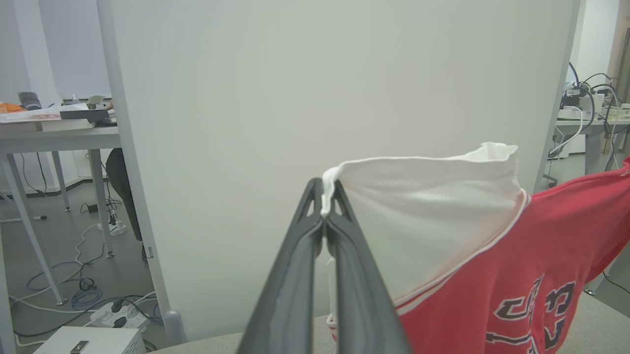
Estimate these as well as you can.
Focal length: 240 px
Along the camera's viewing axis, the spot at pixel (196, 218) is 60.8 cm out.
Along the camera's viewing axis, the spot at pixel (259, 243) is 65.2 cm out.
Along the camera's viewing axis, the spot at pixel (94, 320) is 87.4 cm out.
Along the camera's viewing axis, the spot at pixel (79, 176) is 268.9 cm out.
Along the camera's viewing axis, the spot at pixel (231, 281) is 67.1 cm out.
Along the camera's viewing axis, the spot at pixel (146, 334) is 83.9 cm out.
